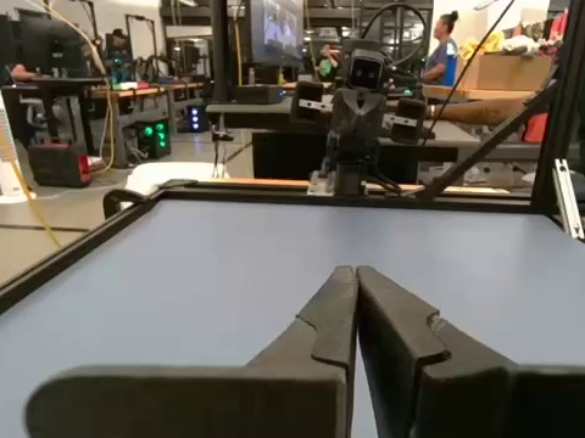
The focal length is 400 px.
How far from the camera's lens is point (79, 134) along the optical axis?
4.07 m

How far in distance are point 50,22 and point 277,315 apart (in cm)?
441.9

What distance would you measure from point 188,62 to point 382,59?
15.594 ft

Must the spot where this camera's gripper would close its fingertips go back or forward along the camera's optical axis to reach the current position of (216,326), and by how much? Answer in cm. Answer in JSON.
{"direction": "forward", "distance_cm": 28.1}

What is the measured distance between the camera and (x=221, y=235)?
61.9 cm

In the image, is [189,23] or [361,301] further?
[189,23]

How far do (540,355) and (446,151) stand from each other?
875 millimetres

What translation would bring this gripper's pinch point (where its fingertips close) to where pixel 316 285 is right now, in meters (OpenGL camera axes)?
(0.012, -0.059, -0.360)

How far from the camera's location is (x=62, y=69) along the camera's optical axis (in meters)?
3.88

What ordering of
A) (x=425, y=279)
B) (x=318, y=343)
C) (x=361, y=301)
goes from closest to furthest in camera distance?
1. (x=318, y=343)
2. (x=361, y=301)
3. (x=425, y=279)

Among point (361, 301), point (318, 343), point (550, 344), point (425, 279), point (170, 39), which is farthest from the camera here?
point (170, 39)

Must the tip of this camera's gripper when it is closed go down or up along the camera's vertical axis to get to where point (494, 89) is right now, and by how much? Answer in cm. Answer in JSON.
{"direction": "up", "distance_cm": 78.2}

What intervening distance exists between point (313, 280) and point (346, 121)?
0.23 metres

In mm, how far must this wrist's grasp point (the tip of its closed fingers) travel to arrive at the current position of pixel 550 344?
348

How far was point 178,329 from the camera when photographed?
38.6cm

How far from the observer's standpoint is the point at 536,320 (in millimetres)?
393

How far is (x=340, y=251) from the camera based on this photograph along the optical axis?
558mm

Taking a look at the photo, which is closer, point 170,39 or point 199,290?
point 199,290

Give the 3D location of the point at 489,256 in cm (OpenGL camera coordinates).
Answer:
(28.3, -5.3, -54.5)

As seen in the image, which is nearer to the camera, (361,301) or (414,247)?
(361,301)

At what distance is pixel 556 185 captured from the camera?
0.71 meters

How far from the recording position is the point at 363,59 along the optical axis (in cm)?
56.2

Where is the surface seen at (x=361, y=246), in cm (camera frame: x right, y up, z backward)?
(10.3, -4.1, -57.8)

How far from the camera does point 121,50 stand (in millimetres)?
4106

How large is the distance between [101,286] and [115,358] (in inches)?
5.64

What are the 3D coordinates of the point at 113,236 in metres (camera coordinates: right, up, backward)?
(-0.269, -0.027, -0.615)

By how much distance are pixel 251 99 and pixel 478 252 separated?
0.94 m
